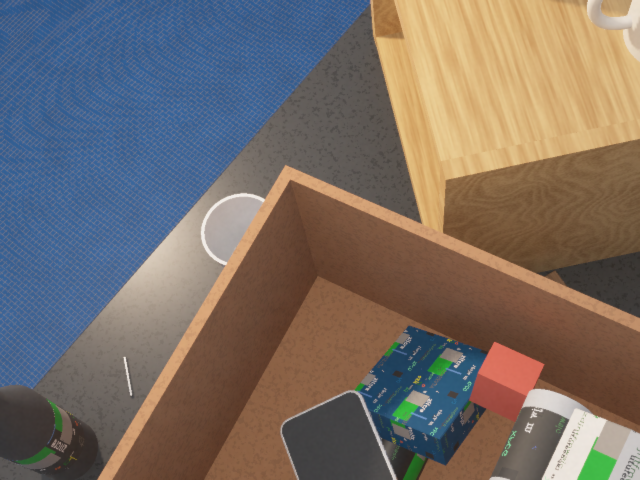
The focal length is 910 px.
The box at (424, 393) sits 30.1 inches from the camera.
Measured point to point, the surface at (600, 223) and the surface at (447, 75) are 8.5 inches apart.
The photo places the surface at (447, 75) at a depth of 28.5 inches.
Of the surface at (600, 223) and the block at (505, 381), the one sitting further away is the surface at (600, 223).
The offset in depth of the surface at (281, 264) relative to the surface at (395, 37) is -8.5 inches.
